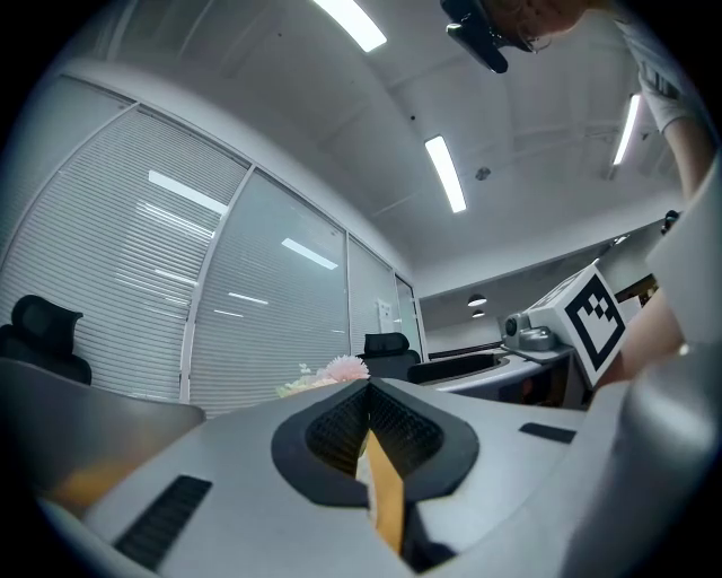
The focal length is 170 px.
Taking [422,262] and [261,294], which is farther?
[422,262]

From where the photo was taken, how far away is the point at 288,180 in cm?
126.0

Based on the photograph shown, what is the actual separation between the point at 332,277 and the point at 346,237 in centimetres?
56.5

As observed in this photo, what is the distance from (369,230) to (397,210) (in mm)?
987

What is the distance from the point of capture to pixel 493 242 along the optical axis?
2.742 meters

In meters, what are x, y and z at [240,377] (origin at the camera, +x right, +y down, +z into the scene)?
(-0.585, 0.416, 0.661)

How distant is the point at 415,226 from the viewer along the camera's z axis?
10.722ft

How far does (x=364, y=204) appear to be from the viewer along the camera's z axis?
2.468 metres

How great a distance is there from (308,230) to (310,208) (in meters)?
0.264

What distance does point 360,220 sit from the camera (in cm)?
219.8

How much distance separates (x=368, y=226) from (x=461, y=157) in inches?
73.70

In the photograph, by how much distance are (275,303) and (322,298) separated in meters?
0.377

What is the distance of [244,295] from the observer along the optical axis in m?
0.795

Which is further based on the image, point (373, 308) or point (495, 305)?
point (495, 305)

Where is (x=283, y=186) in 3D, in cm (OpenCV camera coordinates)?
(-64.5, -84.8, 118.6)

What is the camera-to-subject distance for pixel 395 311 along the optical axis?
7.365 ft

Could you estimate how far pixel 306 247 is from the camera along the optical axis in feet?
4.142

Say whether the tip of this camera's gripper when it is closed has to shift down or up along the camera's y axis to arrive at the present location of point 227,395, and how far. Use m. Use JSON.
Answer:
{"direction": "down", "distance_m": 0.424}

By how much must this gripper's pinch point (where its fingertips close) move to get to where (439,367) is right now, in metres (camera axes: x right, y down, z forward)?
(0.078, 0.033, 0.064)

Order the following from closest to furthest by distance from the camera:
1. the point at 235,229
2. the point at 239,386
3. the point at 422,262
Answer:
1. the point at 239,386
2. the point at 235,229
3. the point at 422,262

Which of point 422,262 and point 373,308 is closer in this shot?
point 373,308

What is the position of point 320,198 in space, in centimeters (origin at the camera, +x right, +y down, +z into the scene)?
(-43.2, -95.3, 159.3)

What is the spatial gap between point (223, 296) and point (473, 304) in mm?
5001

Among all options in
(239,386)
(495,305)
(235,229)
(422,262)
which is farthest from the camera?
(495,305)

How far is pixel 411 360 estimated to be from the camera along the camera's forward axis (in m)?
1.160

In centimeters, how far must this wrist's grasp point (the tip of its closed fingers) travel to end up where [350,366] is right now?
10.6

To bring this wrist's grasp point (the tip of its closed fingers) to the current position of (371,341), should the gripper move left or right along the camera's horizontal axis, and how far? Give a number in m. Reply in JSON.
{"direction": "right", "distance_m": 0.051}
